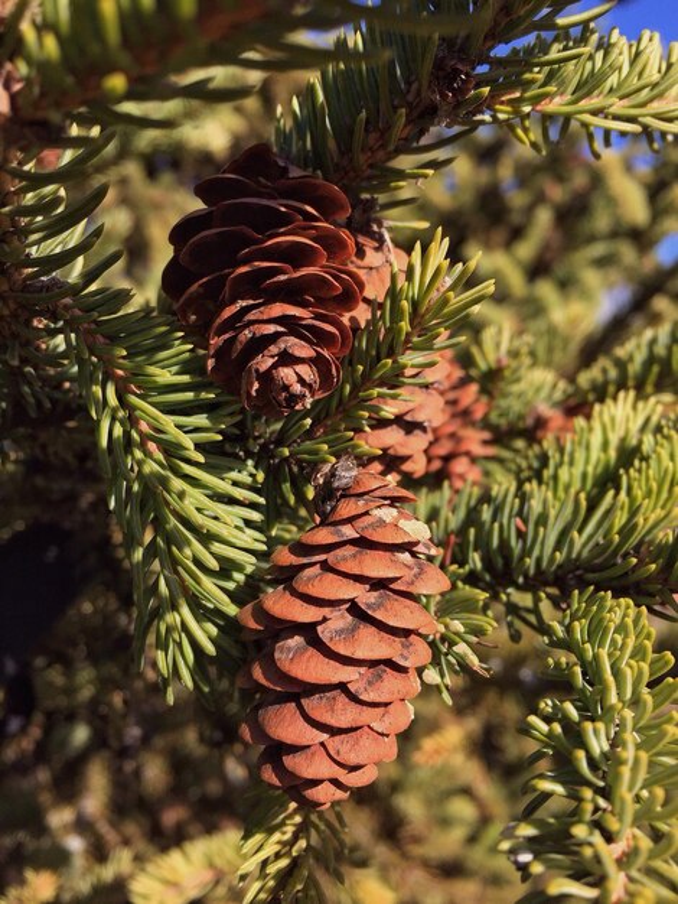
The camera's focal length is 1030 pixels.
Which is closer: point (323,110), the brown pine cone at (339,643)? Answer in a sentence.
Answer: Measured from the camera, the closer of point (323,110) and the brown pine cone at (339,643) is the brown pine cone at (339,643).
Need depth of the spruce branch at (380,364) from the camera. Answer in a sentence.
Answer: In camera coordinates, the spruce branch at (380,364) has a depth of 0.15 m.
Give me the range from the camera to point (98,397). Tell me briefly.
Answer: The range from the camera to point (98,397) is 0.15 m.
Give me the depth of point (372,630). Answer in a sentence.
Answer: Relative to the camera, point (372,630) sits at a depth of 0.15 m.
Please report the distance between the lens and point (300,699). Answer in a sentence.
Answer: In this image, the depth of point (300,699) is roughly 0.15 m.
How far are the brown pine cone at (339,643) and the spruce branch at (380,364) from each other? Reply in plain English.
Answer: Straight-line distance, the brown pine cone at (339,643) to the spruce branch at (380,364): 0.04 m.
